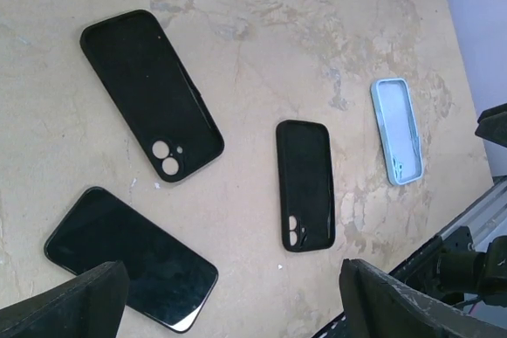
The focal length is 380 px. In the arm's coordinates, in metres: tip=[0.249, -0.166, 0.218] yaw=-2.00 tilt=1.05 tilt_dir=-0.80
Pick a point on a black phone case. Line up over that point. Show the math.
Black phone case: at (126, 47)
Spot straight below the gripper: (112, 255)
Gap right in the image ≈ 0.002 m
Gap up in the image ≈ 0.185 m
Image right, in the arm's axes = (cos(yaw), sin(yaw)) = (cos(-2.00), sin(-2.00)) = (-0.416, -0.909)
Image up, in the arm's axes = (-sin(yaw), cos(yaw)) = (0.909, -0.416)
Move = gap right × image right + gap up × image up = 0.002 × (-0.416, -0.909) + 0.185 × (0.909, -0.416) = (0.167, -0.079) m
Target = tip + move = (0.249, -0.166) + (0.167, -0.079) = (0.416, -0.245) m
Distance to move = √(0.167² + (-0.079)²) = 0.185 m
Lined up before the move (within 0.02 m)? 0.185 ≥ 0.02, so no
